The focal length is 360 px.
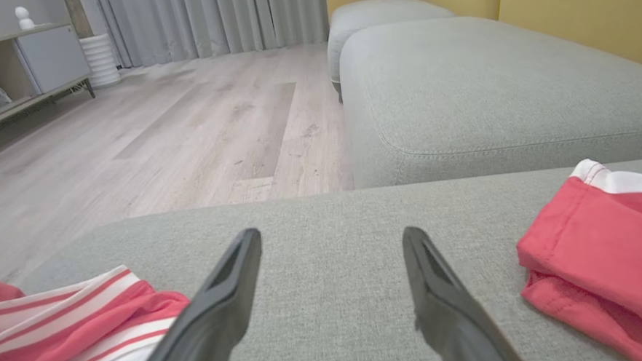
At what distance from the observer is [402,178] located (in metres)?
0.489

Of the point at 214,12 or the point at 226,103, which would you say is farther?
the point at 214,12

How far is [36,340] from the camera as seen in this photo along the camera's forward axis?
0.188 metres

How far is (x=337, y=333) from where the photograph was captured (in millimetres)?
191

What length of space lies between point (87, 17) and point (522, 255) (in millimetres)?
3711

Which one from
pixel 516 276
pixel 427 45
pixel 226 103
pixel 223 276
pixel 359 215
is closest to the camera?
pixel 223 276

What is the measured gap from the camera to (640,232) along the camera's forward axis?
195mm

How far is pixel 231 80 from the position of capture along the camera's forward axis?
2.543 meters

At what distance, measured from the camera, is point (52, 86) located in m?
2.222

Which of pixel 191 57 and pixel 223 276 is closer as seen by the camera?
pixel 223 276

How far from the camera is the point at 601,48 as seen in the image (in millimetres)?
828

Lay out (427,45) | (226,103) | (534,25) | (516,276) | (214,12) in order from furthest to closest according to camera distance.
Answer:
(214,12) > (226,103) > (534,25) > (427,45) > (516,276)

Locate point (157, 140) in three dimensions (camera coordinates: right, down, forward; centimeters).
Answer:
(-74.8, -18.3, 166.8)

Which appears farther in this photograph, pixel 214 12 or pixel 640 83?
pixel 214 12

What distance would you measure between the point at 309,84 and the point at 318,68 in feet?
1.227

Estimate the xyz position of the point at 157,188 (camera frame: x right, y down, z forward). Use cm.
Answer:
(-56.2, 2.8, 123.9)

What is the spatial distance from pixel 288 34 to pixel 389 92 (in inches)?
121.43

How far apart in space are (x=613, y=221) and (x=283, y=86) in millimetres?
2099

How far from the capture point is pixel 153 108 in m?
2.179

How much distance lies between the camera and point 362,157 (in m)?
0.632

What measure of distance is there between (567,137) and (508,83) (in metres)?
0.154

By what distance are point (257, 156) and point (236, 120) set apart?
47.9cm

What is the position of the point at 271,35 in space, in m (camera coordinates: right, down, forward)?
(-0.466, -1.364, 3.484)
